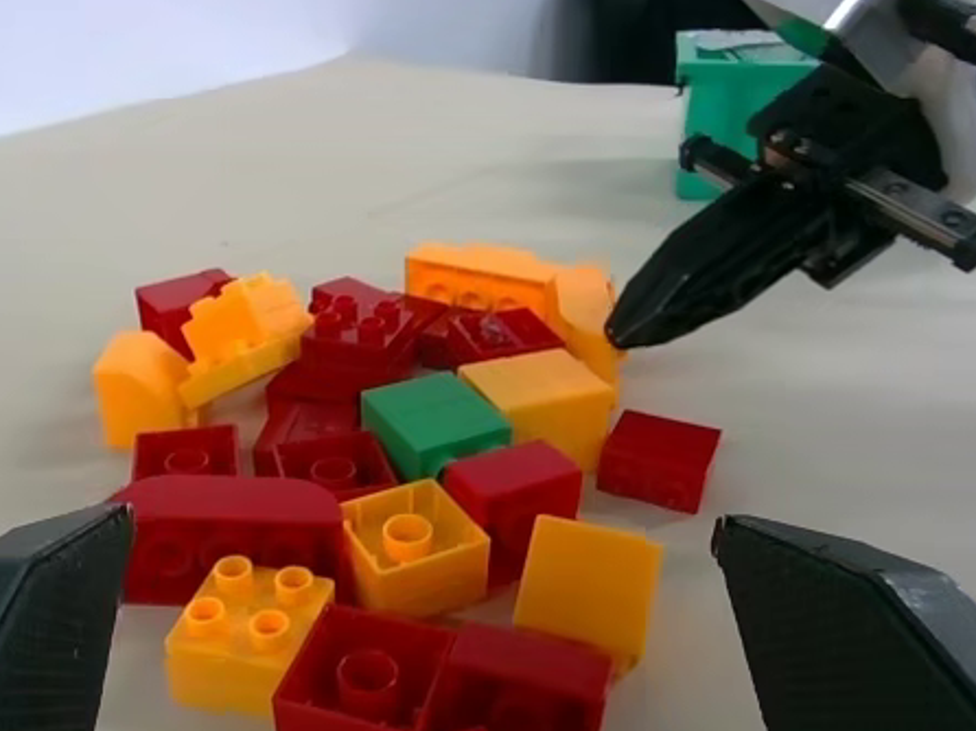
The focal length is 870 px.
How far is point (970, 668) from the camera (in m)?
0.07
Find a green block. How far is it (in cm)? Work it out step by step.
Pixel: (432, 419)
Edges: (381, 442), (483, 398)
Size in the image = sqrt((483 - 381)**2 + (442 - 398)**2) = 111 px
Actual size ~ 3.3 cm
Depth = focal length * actual size / size in the image = 870 * 3.3 / 111 = 25.9 cm
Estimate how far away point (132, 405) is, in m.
0.28
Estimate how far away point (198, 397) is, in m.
0.28
